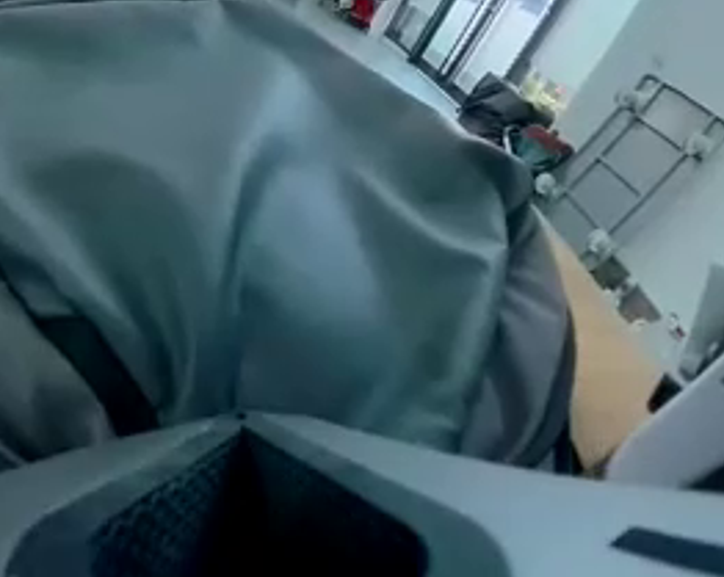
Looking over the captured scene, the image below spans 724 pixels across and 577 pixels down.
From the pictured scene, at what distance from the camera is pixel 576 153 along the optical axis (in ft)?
8.42

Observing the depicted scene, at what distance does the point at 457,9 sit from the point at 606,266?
3.39 metres

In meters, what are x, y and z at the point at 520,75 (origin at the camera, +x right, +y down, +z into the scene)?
(1.483, -1.784, 3.442)

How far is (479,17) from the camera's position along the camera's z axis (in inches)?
149.45

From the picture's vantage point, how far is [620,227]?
2287 millimetres

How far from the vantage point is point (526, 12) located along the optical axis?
3399 mm

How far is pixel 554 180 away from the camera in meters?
2.52

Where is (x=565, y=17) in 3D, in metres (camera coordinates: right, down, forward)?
(1.849, -2.147, 3.092)

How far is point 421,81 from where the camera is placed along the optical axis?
4005mm

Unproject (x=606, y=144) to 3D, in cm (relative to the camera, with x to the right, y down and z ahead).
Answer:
(151.5, -79.4, 240.8)

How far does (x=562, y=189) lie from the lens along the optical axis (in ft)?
8.52

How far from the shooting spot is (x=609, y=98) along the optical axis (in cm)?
243.4

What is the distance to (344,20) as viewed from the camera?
4.78m

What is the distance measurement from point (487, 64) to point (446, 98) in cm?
51.5
